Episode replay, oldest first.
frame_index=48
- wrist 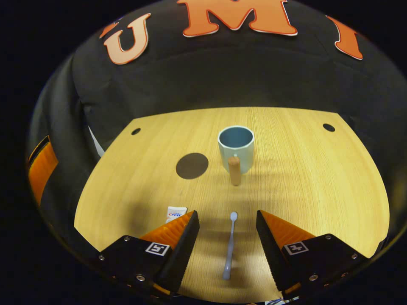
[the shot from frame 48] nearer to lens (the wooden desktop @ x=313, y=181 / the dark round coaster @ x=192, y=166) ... The wooden desktop
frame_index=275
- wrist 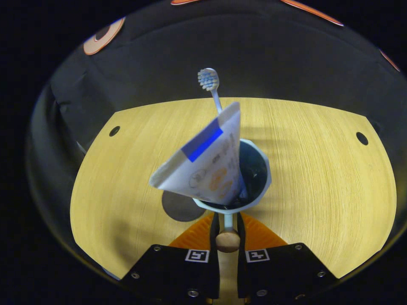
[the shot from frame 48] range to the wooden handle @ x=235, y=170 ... 24.2 cm
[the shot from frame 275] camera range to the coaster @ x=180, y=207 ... 21.5 cm
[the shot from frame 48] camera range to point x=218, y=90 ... 51.0 cm
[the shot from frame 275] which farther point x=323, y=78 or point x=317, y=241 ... Point x=323, y=78
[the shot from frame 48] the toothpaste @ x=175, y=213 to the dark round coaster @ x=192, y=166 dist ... 14.7 cm
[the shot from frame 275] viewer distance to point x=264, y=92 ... 30.4 cm
